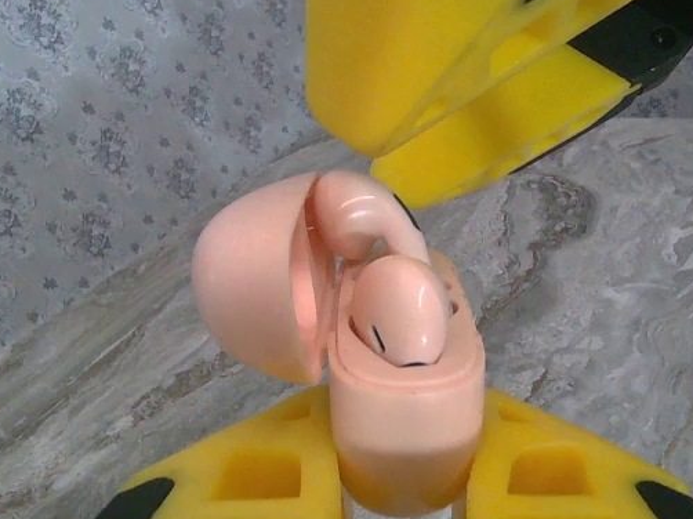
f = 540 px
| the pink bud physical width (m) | 0.013 |
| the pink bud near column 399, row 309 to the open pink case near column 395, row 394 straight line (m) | 0.010 |
